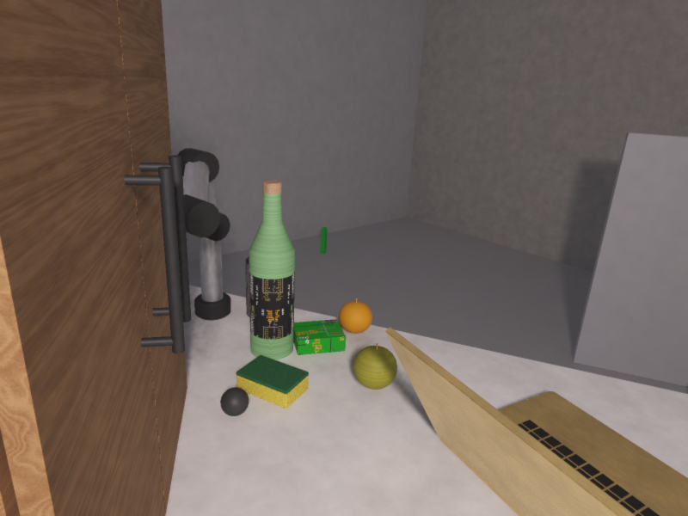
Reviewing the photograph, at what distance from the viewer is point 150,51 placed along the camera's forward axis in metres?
0.49

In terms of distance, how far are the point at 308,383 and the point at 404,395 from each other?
152 mm

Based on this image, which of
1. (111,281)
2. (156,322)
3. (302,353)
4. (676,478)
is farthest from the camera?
(302,353)

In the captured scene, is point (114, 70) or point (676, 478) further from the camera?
point (676, 478)

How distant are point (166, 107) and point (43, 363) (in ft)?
1.46

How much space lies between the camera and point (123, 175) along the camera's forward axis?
37.0 centimetres

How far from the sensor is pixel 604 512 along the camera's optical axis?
343 mm

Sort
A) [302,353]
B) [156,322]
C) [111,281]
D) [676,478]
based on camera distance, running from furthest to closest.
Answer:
[302,353]
[676,478]
[156,322]
[111,281]

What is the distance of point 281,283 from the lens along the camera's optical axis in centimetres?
79.5

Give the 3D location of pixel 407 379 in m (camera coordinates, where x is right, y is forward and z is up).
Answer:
(0.104, 0.802, -0.200)

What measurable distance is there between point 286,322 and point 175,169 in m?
0.44

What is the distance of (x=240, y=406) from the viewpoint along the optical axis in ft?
2.22

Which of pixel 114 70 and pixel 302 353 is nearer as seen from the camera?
pixel 114 70

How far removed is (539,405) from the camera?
28.88 inches

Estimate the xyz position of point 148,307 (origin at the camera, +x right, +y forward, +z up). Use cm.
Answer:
(-18.3, 45.6, -4.6)

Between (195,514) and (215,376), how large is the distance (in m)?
0.27

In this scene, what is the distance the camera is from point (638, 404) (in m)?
0.77

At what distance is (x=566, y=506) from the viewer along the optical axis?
1.324ft

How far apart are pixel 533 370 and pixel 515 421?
0.18 meters

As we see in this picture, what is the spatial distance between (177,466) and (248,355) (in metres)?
0.27

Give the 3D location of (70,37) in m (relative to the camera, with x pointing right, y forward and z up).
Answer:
(-0.146, 0.261, 0.118)

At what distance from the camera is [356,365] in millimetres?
756
